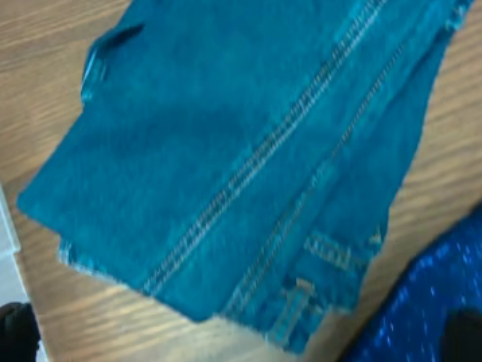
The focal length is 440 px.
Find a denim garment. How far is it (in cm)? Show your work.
Position in the image: (213, 187)
Edges: (106, 34), (407, 166)
Span in pixels = sqrt((407 - 106)**2 + (166 - 34)**2) = 329 px
Actual span ~ 22.9 cm
Depth = focal length * actual span / span in pixels = 440 * 22.9 / 329 = 30.6 cm
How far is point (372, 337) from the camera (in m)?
0.30
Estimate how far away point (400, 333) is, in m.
0.29
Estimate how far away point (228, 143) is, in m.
0.29
